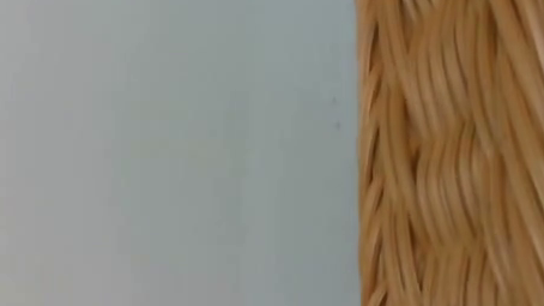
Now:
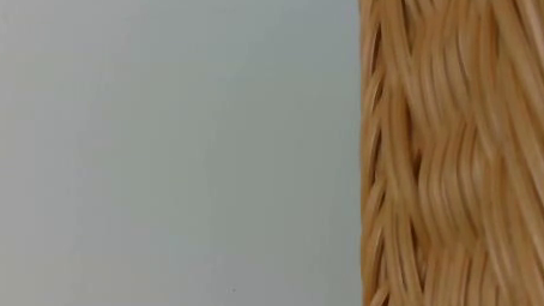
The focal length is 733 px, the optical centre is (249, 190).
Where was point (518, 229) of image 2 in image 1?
moved
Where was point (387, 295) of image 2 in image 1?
moved
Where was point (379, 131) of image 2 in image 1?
moved
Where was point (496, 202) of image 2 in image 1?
moved
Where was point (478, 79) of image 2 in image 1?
moved
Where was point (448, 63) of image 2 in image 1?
moved
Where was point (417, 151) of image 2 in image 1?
moved
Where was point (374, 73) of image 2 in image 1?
moved
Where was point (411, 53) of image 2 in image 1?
moved
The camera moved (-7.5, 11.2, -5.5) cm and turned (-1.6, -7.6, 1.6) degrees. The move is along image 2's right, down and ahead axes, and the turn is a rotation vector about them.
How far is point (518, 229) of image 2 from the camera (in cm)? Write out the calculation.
Match in image 1: it moved, so can't triangulate
Depth by eye ≈ 10.3 cm
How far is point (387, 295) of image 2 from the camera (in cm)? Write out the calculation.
Match in image 1: it moved, so can't triangulate
Depth by eye ≈ 12.9 cm
